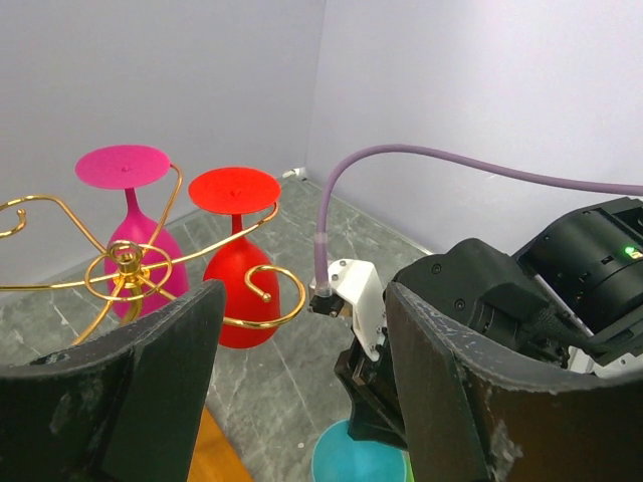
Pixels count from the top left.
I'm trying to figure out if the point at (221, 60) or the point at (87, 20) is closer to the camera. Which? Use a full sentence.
Between the point at (221, 60) and the point at (87, 20), the one that comes first in depth is the point at (87, 20).
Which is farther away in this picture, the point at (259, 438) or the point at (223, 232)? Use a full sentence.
In terms of distance to the camera, between the point at (259, 438) and the point at (223, 232) the larger belongs to the point at (223, 232).
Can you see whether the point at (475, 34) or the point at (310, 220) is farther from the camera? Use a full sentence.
Of the point at (475, 34) and the point at (310, 220), the one farther from the camera is the point at (310, 220).
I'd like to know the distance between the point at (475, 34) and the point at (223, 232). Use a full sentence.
Between the point at (475, 34) and the point at (223, 232), the distance is 587 millimeters.
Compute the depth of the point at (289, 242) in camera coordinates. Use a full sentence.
The point at (289, 242) has a depth from the camera of 812 millimeters.
